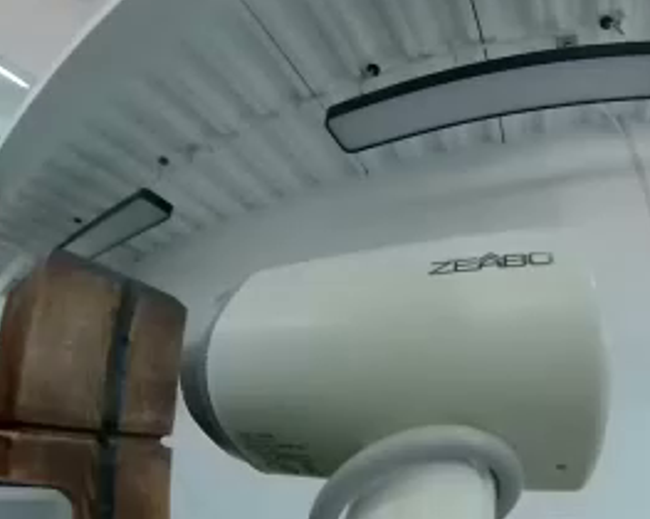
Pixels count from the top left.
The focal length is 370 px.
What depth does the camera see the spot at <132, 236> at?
Roughly 212.0 cm from the viewpoint.
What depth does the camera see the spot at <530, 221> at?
Roughly 154.5 cm from the viewpoint.
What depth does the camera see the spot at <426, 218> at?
Roughly 182.5 cm from the viewpoint.
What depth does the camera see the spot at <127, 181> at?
Roughly 223.0 cm from the viewpoint.
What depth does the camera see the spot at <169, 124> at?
Roughly 188.6 cm from the viewpoint.
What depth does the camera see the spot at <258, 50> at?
Roughly 155.4 cm from the viewpoint.
